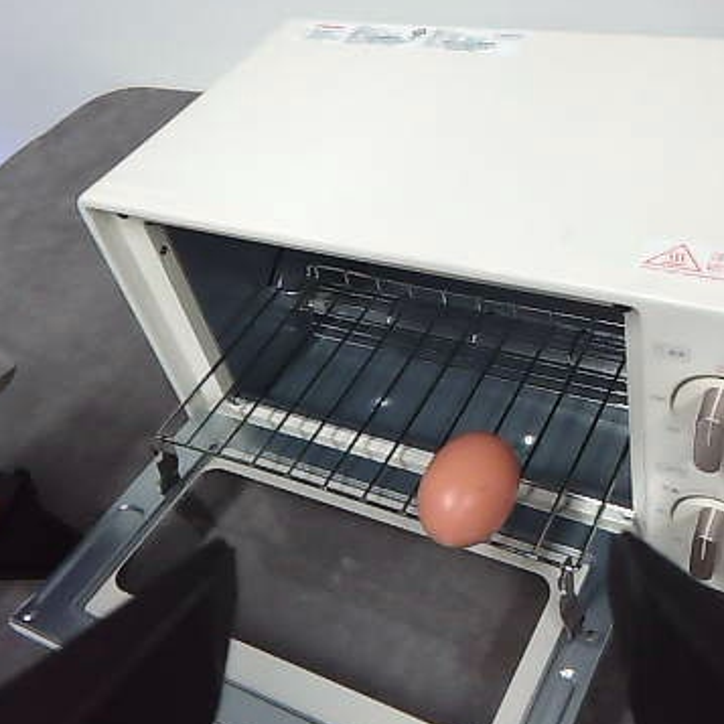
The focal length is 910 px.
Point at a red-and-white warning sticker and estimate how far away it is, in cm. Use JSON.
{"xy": [690, 258], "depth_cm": 34.6}
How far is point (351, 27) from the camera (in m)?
0.556
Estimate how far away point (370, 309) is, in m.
0.623
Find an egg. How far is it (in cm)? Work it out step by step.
Position in the image: (473, 475)
Edge pixels: (442, 544), (495, 437)
Size in the image = sqrt((495 - 442)**2 + (544 - 437)**2) = 119 px
Actual size ~ 6.0 cm
Depth = focal length * actual size / size in the image = 910 * 6.0 / 119 = 45.9 cm
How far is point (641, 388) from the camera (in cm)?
37.1
